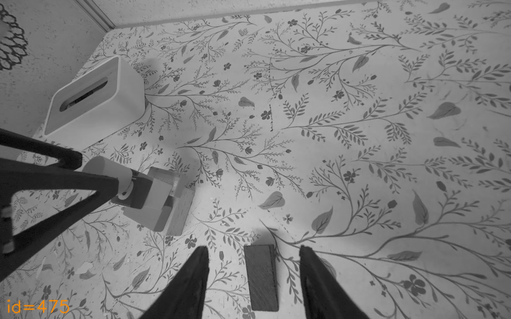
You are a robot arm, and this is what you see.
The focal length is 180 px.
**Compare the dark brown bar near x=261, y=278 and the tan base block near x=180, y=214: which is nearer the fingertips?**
The dark brown bar.

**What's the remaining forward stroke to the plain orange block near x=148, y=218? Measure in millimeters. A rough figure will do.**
The plain orange block near x=148, y=218: 102 millimeters.

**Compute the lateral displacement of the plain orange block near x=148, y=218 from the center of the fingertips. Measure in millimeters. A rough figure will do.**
Probably 128 millimeters left.

